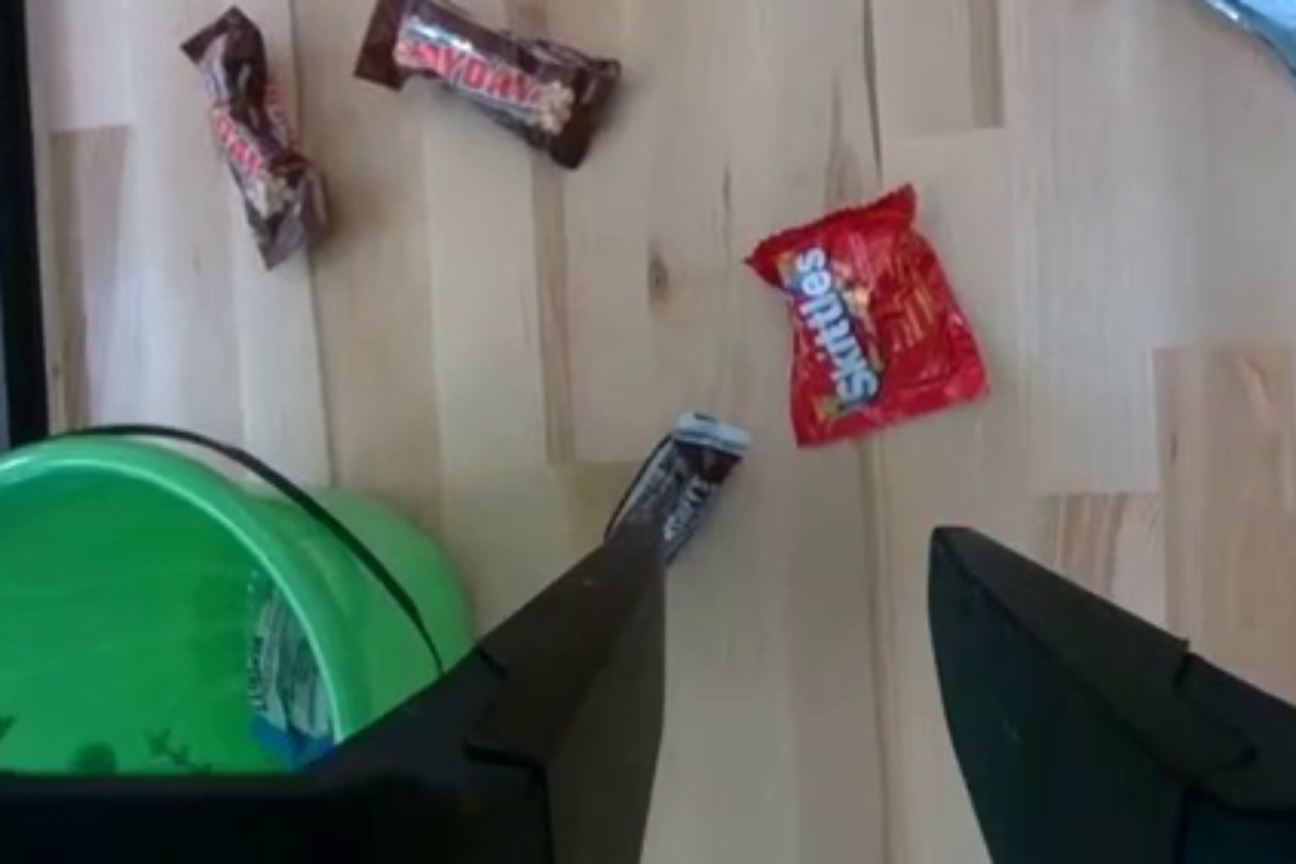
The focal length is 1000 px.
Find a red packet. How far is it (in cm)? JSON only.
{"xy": [862, 317], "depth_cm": 33.8}
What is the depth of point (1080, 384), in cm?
34.0
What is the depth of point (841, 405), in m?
0.349
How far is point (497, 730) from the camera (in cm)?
6.2
